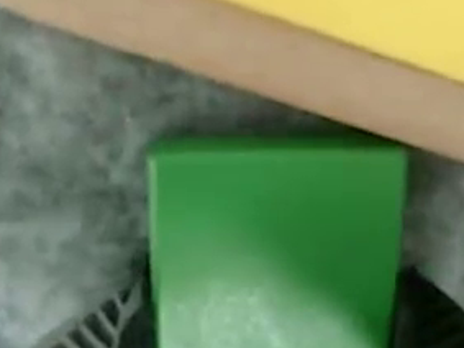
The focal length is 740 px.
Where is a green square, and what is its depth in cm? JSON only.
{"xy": [276, 233], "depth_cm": 10.4}
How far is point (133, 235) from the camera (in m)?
0.113
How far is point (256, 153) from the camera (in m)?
0.099
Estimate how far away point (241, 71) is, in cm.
9.3
